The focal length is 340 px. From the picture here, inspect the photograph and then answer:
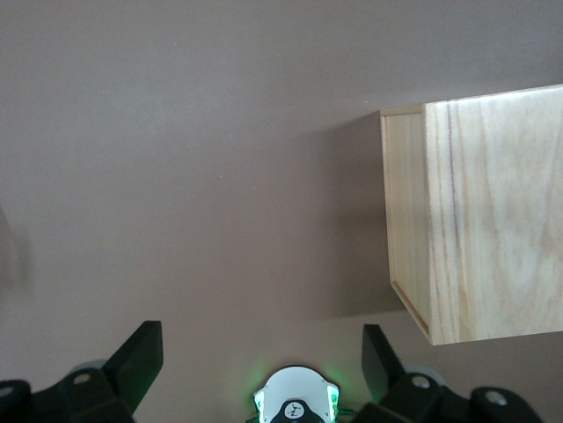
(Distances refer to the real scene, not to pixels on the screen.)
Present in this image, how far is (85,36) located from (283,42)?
345 millimetres

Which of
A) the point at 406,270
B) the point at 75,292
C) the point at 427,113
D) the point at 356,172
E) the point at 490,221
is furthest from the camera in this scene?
the point at 75,292

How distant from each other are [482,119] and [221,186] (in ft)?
1.441

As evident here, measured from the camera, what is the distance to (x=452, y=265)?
465mm

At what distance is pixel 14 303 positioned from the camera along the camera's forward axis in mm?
717

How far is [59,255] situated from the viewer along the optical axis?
0.690m

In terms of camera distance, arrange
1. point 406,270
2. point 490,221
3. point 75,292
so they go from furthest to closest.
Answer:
point 75,292 > point 406,270 > point 490,221

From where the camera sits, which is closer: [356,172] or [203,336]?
[356,172]

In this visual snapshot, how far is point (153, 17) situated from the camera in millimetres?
581

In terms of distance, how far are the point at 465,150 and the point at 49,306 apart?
0.831m

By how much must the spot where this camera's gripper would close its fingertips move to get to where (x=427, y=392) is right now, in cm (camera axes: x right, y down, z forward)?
(5.3, -1.0, -6.4)

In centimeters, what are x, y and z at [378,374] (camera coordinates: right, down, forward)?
(3.5, 5.9, 12.6)

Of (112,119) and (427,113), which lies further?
(112,119)

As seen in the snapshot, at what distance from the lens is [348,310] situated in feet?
2.350

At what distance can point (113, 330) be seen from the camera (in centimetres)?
73.2

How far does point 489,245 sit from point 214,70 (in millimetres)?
519

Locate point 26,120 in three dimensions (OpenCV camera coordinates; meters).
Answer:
(-0.476, -0.175, 0.624)

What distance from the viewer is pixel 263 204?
66.1 centimetres

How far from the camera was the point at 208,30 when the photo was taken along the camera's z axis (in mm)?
586

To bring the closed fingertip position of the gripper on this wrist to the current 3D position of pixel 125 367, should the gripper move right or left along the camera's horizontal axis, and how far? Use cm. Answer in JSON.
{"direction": "left", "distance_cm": 4.4}

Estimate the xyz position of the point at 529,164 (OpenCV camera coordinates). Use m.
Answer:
(0.312, -0.065, 0.430)

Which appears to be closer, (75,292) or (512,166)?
(512,166)

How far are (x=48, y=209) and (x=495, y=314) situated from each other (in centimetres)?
80.2

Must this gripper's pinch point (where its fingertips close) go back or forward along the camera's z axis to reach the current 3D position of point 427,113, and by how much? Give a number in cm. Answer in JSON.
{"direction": "forward", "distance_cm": 25.1}

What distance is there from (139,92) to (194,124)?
0.112 meters

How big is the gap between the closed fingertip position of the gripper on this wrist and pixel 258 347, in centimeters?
62.0

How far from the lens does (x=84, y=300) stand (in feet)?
2.347
